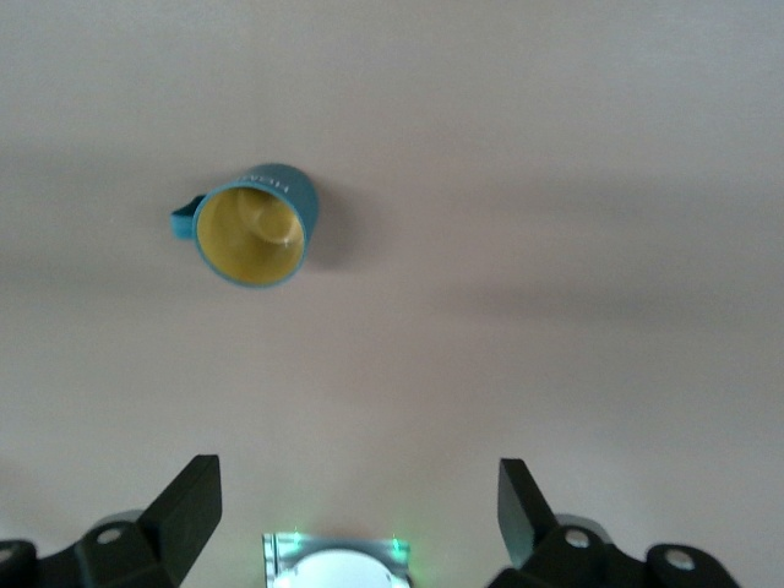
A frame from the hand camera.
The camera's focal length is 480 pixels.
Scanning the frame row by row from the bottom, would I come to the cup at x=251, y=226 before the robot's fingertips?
no
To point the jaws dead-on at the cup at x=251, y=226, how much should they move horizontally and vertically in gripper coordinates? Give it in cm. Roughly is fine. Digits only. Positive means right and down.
-12, -9
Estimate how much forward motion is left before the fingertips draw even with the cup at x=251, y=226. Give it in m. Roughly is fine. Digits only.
0.29
